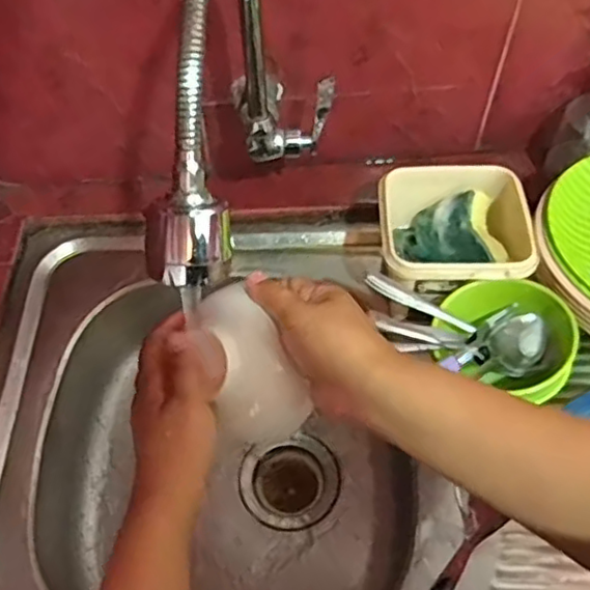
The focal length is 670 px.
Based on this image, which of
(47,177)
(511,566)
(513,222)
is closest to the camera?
(511,566)

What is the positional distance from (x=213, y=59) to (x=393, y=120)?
0.198m

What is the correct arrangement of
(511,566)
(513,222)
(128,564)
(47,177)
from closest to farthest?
(128,564)
(511,566)
(513,222)
(47,177)

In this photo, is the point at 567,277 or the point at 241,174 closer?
the point at 567,277

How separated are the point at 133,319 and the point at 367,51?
0.360 meters

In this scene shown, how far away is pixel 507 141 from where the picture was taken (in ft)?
2.421

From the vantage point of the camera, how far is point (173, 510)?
0.378m

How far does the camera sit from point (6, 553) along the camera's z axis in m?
0.557

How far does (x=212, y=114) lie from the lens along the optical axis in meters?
0.688

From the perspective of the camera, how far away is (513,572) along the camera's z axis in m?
0.544

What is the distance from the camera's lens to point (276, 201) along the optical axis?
745 millimetres

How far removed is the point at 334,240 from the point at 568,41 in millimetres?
288

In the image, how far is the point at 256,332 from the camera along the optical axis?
439 millimetres

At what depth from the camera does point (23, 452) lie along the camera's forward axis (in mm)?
605

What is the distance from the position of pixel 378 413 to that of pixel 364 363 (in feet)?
0.098

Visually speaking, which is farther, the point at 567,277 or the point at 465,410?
the point at 567,277

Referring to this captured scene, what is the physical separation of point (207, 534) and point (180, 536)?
31.4 cm

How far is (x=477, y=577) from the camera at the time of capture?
54.2 cm

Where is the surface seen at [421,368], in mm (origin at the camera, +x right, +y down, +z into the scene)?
(71, 42, 389)

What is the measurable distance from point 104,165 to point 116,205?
1.87 inches

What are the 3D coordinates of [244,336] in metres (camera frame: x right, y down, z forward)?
(-0.033, 0.027, 0.433)

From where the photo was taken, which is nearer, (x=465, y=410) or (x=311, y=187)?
(x=465, y=410)

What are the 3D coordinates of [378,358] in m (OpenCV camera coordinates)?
(0.048, 0.037, 0.394)
